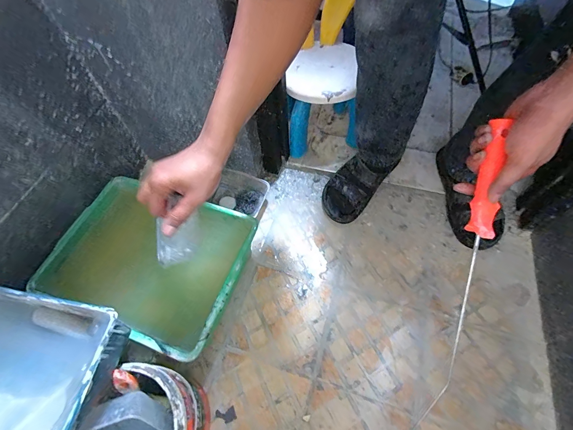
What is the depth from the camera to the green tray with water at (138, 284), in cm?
65.1
